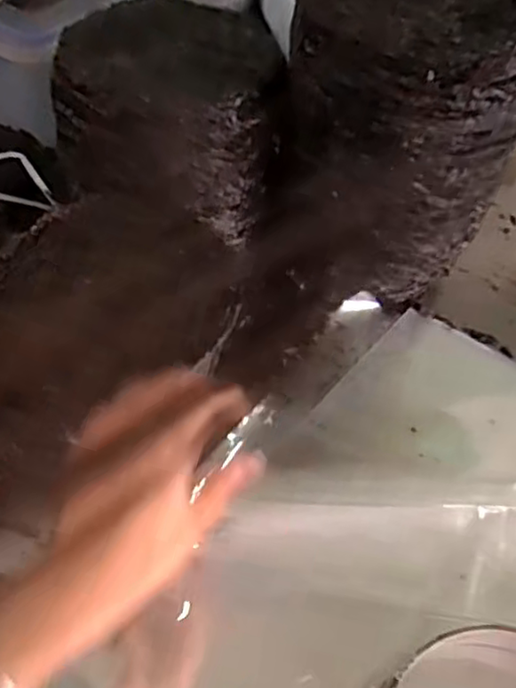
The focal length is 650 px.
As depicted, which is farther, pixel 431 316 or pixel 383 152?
pixel 431 316

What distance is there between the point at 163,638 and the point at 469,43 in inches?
20.09

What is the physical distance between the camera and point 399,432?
0.59m

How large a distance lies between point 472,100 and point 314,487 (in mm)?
320

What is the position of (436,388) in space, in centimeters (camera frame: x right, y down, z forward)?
(16.8, 4.5, 63.5)

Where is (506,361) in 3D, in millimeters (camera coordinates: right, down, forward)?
(245, 21, 674)

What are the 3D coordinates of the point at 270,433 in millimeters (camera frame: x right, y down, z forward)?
(11, 83, 587)

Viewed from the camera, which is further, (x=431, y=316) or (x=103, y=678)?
(x=431, y=316)

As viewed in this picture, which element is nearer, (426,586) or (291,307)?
(426,586)

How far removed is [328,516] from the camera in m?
0.55

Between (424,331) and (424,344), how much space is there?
0.058ft

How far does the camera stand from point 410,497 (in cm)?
54.4

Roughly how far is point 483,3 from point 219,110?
207mm

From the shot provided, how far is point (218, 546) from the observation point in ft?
1.82

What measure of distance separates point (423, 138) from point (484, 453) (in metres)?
0.26

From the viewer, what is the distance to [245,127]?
0.58 meters

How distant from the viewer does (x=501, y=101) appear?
1.706ft

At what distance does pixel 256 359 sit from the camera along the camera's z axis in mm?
718

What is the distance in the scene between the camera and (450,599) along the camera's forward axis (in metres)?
0.50

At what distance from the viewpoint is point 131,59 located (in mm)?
591

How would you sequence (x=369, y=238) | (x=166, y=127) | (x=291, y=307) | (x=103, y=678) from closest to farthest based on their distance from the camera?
(x=103, y=678) < (x=166, y=127) < (x=369, y=238) < (x=291, y=307)

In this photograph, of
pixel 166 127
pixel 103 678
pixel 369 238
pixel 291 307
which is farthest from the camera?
pixel 291 307

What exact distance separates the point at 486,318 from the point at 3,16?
59.3 cm
